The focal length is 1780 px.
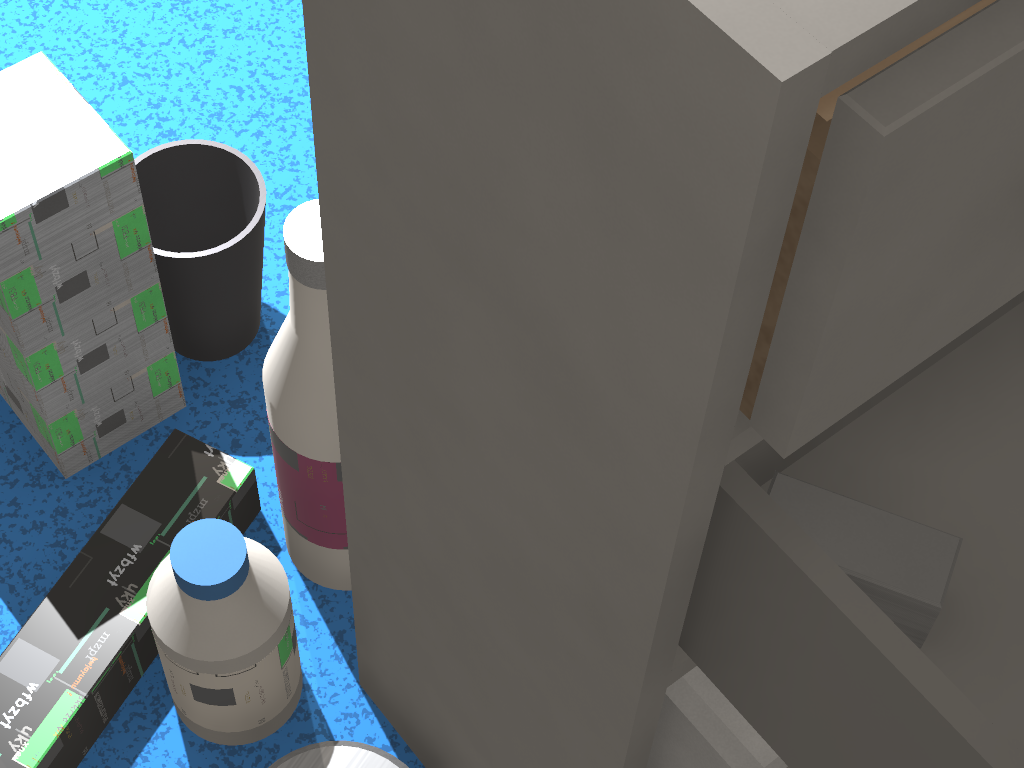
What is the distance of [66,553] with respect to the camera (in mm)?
838

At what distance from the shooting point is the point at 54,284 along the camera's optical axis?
0.753 meters

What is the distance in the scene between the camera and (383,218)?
48.9cm

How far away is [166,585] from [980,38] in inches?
18.45

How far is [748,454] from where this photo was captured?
528 millimetres

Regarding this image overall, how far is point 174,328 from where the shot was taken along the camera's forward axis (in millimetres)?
878

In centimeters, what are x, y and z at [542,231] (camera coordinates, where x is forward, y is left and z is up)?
(41.2, -0.7, 3.5)

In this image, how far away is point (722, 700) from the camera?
0.654 m

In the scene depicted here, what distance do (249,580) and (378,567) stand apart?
0.065m

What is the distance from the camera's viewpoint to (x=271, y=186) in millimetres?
968

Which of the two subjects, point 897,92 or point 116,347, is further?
point 116,347

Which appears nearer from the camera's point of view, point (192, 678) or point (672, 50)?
point (672, 50)

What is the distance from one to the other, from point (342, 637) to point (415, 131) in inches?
16.59

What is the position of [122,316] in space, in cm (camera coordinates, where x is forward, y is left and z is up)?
(80.0, 17.5, 3.0)

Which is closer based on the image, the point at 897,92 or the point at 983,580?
the point at 897,92

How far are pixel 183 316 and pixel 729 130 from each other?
1.876 feet

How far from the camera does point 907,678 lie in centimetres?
42.3
